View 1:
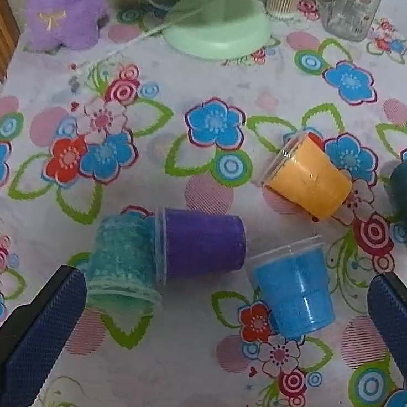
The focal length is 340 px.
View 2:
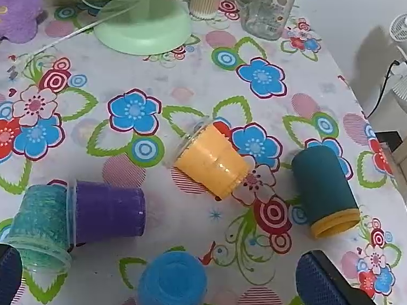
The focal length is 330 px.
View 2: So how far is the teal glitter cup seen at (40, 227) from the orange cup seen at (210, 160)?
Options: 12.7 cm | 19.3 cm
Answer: 19.3 cm
